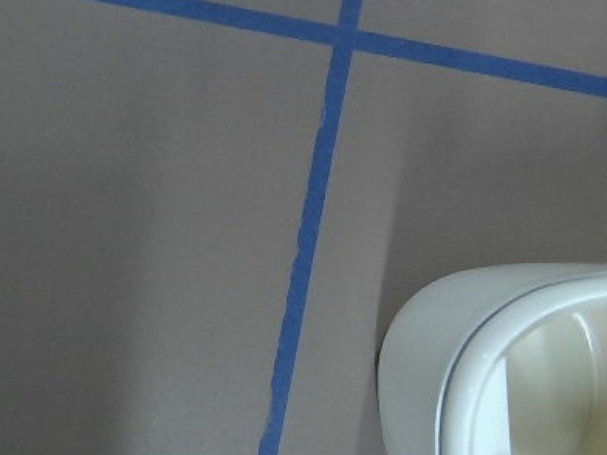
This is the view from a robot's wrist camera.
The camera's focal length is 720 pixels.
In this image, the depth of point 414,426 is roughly 27.7 cm.
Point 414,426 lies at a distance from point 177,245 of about 14.9 cm.
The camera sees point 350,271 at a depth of 36.7 cm.
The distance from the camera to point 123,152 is 35.4 cm.
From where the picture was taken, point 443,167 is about 37.2 cm away.
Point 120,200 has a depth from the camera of 35.4 cm.
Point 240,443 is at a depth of 36.1 cm.
